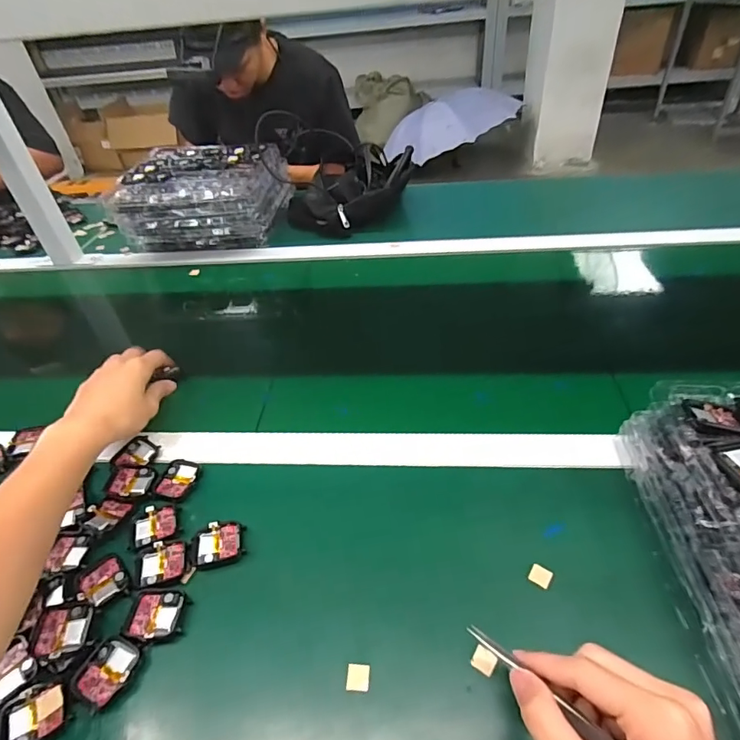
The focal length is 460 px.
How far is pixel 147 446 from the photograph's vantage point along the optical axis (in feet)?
1.639

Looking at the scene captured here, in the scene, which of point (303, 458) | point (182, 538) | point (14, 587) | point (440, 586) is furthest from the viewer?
point (303, 458)

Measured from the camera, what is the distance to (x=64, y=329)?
164.2cm

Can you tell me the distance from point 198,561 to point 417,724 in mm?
215

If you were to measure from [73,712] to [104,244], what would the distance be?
863mm

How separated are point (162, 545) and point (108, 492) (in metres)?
0.090

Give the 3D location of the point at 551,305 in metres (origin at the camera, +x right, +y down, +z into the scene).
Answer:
(0.699, -0.249, 1.773)

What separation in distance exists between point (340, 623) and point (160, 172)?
32.54 inches

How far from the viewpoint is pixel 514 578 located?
1.231ft

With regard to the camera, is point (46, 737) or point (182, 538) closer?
point (46, 737)

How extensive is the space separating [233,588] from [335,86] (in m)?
1.170

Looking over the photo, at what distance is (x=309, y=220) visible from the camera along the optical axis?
897 millimetres

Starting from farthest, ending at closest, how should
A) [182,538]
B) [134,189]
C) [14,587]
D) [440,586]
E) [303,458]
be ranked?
[134,189], [303,458], [182,538], [440,586], [14,587]

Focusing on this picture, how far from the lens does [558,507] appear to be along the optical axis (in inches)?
15.97

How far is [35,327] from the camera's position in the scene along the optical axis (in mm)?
1585

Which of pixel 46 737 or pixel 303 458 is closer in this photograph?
pixel 46 737

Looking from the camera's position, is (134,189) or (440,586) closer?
(440,586)

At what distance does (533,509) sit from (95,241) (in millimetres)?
978

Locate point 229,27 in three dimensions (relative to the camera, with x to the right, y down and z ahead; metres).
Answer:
(-0.269, -0.656, 0.884)

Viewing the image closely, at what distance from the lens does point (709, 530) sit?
0.335m

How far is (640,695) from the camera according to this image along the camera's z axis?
0.244m

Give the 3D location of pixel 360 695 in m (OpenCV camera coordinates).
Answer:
(-0.007, 0.230, 0.326)

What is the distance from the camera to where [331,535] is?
41.2 cm
